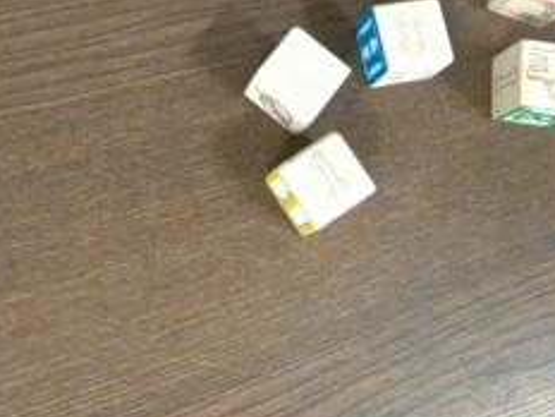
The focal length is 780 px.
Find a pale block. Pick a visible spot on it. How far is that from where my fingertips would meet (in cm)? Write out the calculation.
Where the fingertips would meet: pixel (235, 394), depth ≈ 9.5 cm
Pale block: pixel (319, 185), depth ≈ 31.4 cm
Ahead = object depth - fingertip depth = 31.4 - 9.5 = 21.9 cm
Right of the fingertips ≈ 3.1 cm
Down from the fingertips ≈ -0.7 cm
Total distance = sqrt(ahead^2 + right^2 + down^2) = sqrt(21.9^2 + 3.1^2 + (-0.7)^2) = 22.1 cm
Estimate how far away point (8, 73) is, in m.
0.340
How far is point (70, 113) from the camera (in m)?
0.339
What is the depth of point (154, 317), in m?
0.323
